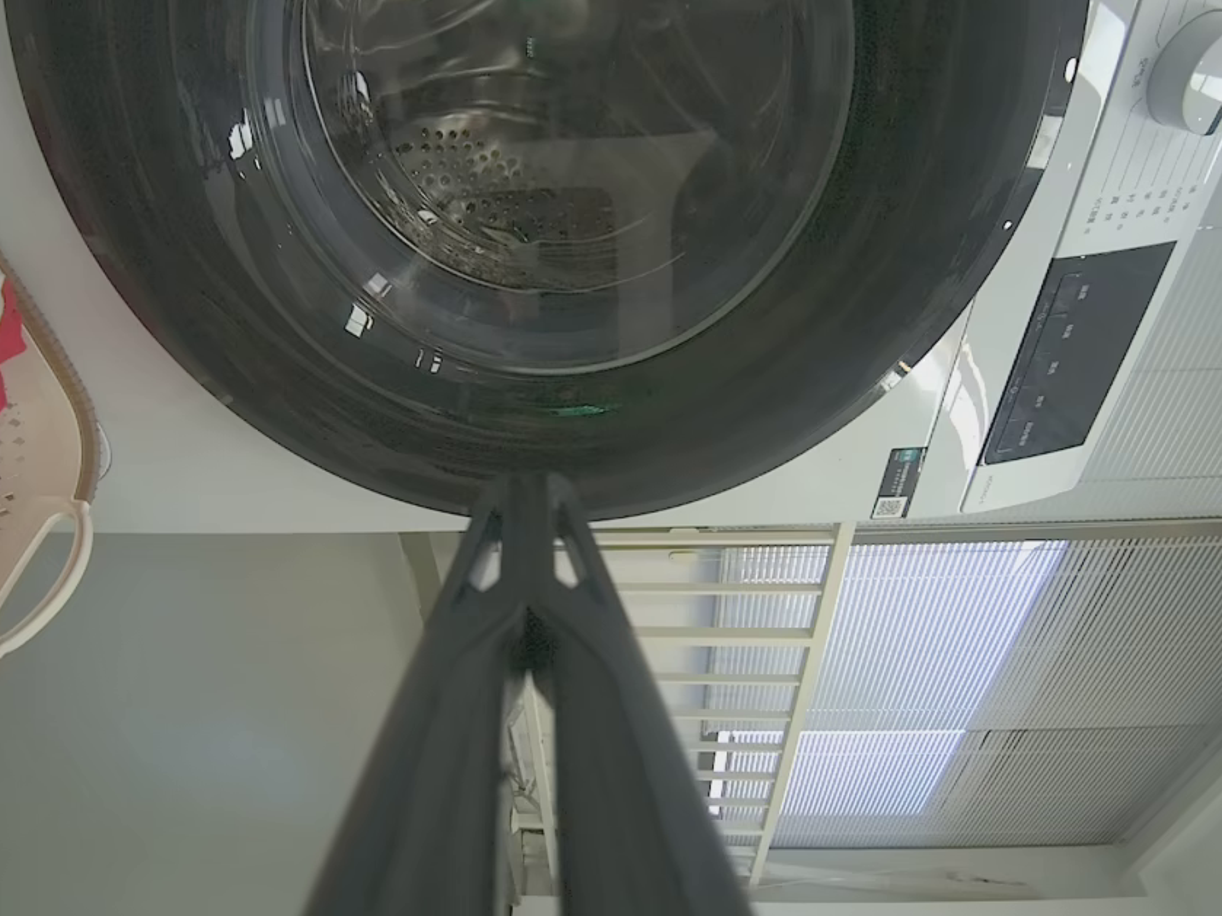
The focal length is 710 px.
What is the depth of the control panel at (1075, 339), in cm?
48.4
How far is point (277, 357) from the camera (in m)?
0.409
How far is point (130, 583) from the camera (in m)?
0.745
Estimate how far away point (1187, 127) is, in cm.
37.4
